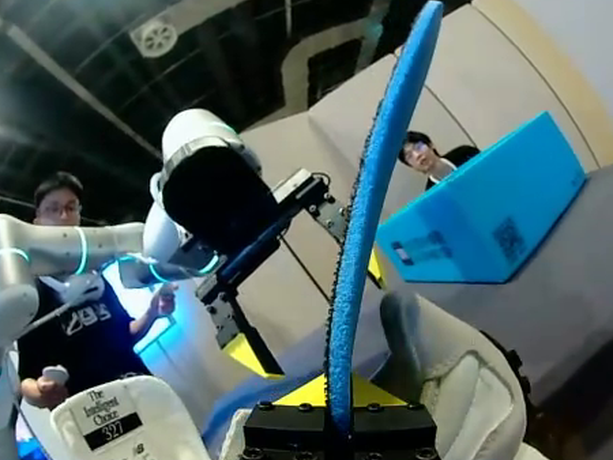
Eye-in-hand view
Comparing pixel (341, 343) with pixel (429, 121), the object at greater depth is pixel (429, 121).
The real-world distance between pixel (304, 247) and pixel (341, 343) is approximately 158 cm.
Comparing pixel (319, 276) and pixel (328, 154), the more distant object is pixel (328, 154).
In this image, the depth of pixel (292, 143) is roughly 190 cm.
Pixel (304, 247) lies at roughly 166 cm from the camera.
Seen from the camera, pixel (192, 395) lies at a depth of 167 cm.
